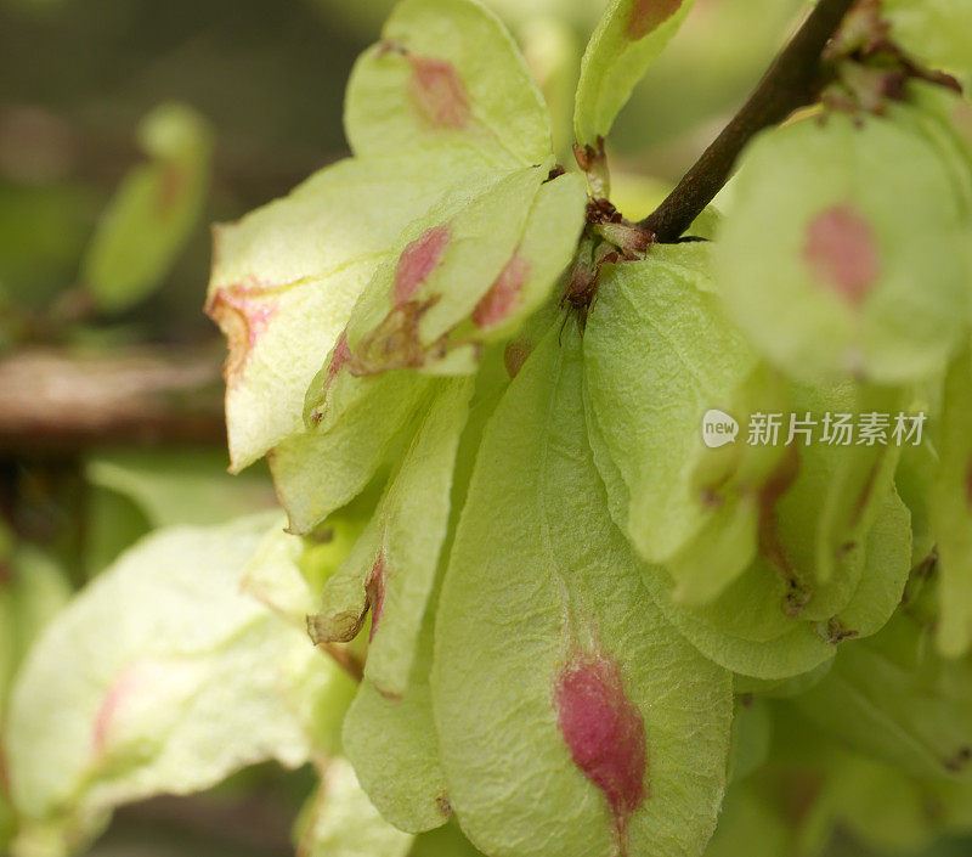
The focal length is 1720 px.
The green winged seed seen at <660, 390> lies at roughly 7.2 cm from the camera.
